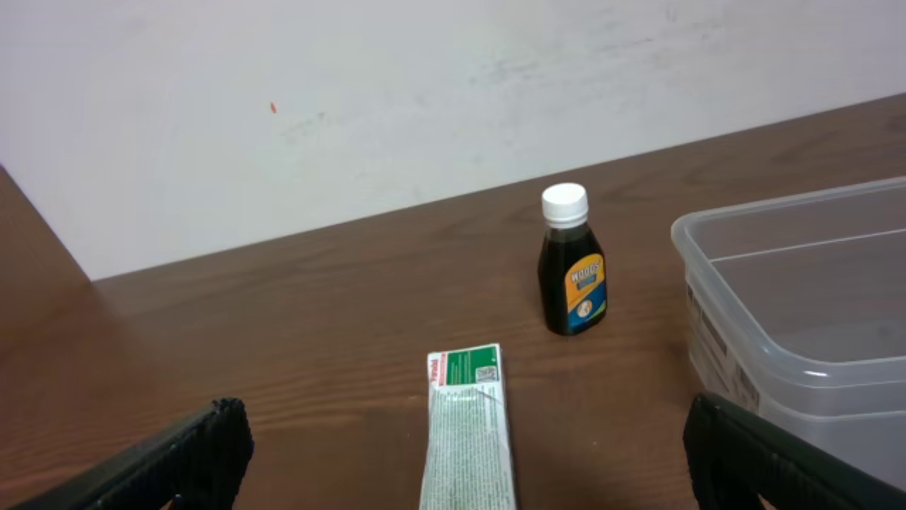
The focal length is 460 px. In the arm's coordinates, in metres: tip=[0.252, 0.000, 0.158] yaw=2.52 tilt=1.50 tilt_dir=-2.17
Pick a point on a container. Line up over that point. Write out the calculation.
Container: at (794, 259)
Spot straight below the gripper: below the image
Error right in the image ≈ 0.191 m
Error up in the image ≈ 0.177 m
Image right, in the arm's axes = (cos(yaw), sin(yaw)) = (cos(2.52), sin(2.52)) = (-0.813, 0.582)
Image up, in the arm's axes = (-sin(yaw), cos(yaw)) = (-0.582, -0.813)
Move = error right * image right + error up * image up = 0.191 * (-0.813, 0.582) + 0.177 * (-0.582, -0.813) = (-0.258, -0.033) m
Target = tip + move = (0.252, 0.000) + (-0.258, -0.033) = (-0.006, -0.033) m
Length of the move = sqrt((-0.258)^2 + (-0.033)^2) = 0.260 m
Lined up already (within 0.02 m)? 0.260 >= 0.02, so no
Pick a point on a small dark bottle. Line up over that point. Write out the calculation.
Small dark bottle: at (571, 264)
Spot straight below the gripper: below the image
Error right in the image ≈ 0.059 m
Error up in the image ≈ 0.207 m
Image right, in the arm's axes = (cos(yaw), sin(yaw)) = (cos(2.52), sin(2.52)) = (-0.813, 0.582)
Image up, in the arm's axes = (-sin(yaw), cos(yaw)) = (-0.582, -0.813)
Move = error right * image right + error up * image up = 0.059 * (-0.813, 0.582) + 0.207 * (-0.582, -0.813) = (-0.168, -0.134) m
Target = tip + move = (0.252, 0.000) + (-0.168, -0.134) = (0.084, -0.134) m
Length of the move = sqrt((-0.168)^2 + (-0.134)^2) = 0.215 m
Lined up already (within 0.02 m)? 0.215 >= 0.02, so no
